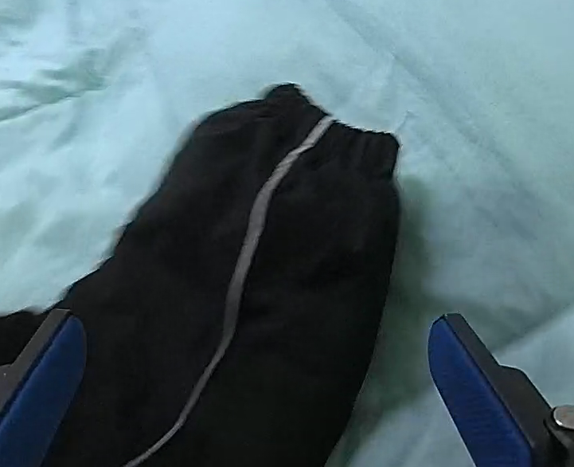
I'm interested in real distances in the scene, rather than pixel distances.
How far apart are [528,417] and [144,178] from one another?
243mm

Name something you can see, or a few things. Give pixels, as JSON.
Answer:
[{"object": "sleeve", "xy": [263, 284]}]

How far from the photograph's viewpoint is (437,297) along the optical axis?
0.20 metres

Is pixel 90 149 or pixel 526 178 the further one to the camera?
pixel 90 149

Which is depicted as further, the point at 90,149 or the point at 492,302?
the point at 90,149

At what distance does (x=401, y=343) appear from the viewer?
0.20m

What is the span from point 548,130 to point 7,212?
340 millimetres

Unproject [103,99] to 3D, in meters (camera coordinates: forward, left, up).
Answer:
(0.311, 0.126, 0.091)

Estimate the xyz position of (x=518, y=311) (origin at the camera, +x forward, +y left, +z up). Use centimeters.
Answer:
(18.1, -9.3, -3.3)

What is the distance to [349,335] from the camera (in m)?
0.19

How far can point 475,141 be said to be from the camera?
0.20 meters

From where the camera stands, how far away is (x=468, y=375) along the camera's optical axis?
9.3cm

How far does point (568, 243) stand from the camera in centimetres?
17.8

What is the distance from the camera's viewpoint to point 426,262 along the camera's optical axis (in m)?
0.20

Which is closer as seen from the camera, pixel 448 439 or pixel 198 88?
pixel 448 439

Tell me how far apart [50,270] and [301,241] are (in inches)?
7.21

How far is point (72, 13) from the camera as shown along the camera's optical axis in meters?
0.38

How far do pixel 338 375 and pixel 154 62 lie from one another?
0.22m
